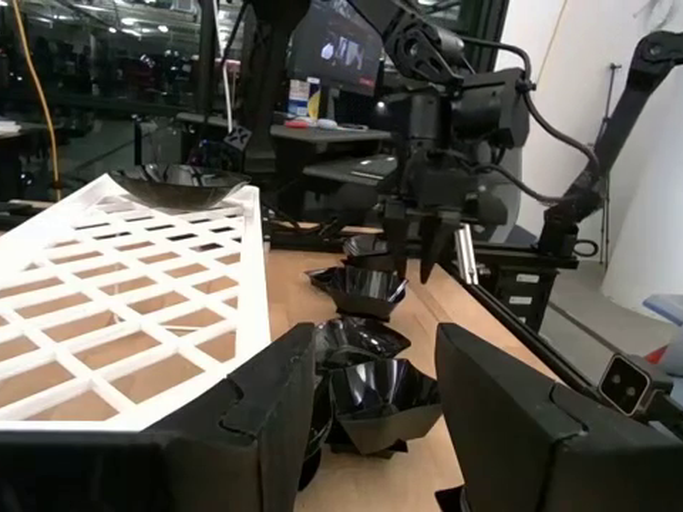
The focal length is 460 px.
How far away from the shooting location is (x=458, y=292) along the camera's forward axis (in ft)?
2.324

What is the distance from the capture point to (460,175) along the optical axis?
1.510 ft

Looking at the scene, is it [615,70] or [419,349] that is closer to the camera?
[419,349]

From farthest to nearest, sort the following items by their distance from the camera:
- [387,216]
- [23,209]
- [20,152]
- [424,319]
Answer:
1. [20,152]
2. [23,209]
3. [424,319]
4. [387,216]

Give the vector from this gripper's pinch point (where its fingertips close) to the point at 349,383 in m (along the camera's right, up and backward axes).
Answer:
(-0.003, -0.071, -0.219)

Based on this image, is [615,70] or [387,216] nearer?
[387,216]

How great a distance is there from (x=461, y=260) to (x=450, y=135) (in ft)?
0.956

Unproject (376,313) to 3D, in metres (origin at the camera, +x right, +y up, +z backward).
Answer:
(0.041, -0.068, -0.543)

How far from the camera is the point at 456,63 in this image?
0.494 m

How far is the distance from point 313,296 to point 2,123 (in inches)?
89.91

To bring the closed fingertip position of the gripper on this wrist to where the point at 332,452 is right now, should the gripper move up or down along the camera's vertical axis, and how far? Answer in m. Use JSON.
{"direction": "down", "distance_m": 0.121}

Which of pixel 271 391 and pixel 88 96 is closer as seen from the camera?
pixel 271 391

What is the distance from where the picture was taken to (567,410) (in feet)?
0.214

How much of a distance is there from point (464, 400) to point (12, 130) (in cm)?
247.3

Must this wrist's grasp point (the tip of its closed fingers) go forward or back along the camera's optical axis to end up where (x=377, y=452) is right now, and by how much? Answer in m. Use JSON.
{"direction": "forward", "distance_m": 0.220}

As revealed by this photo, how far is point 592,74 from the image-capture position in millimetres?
3011

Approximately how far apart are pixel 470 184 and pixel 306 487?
316mm

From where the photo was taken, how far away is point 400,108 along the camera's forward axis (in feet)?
1.696

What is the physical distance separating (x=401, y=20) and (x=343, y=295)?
31.2 cm

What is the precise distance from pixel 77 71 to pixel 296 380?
4.051 metres

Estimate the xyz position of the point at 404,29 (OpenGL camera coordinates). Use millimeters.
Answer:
(67, 242, -492)

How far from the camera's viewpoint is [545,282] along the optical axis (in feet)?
2.840

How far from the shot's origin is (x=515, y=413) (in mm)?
68

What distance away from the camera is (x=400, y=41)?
49.5cm

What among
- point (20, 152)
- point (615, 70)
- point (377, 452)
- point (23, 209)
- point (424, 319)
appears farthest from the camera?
point (615, 70)

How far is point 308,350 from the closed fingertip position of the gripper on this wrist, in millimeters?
27

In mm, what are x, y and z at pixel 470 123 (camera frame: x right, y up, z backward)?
(131, 135, -470)
